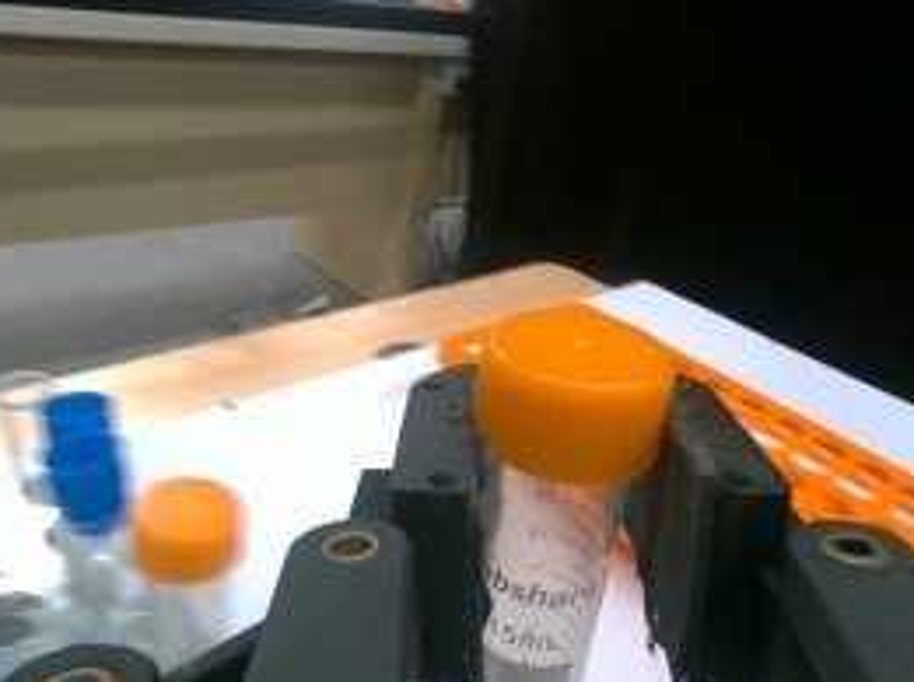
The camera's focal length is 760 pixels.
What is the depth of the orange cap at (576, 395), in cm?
8.7
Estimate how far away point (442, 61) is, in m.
1.733
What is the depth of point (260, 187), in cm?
164.3
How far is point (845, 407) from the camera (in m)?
0.512
